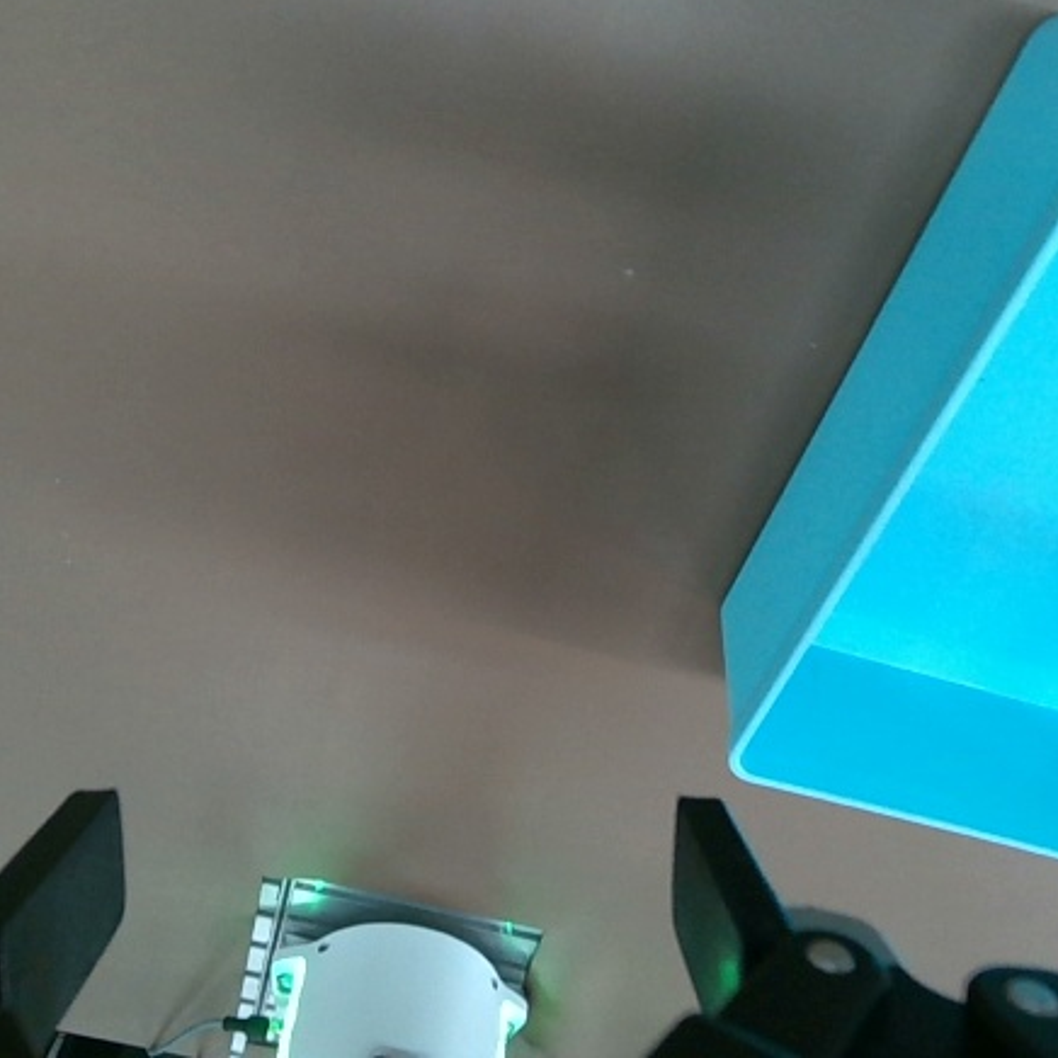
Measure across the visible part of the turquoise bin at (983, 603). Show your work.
True size ≈ 30.3 cm
Opposite edges: (980, 129), (980, 835)
Size in the image = 835 - 129 = 706 px
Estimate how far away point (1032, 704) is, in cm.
50.3
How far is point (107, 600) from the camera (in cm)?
51.9
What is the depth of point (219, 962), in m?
0.696
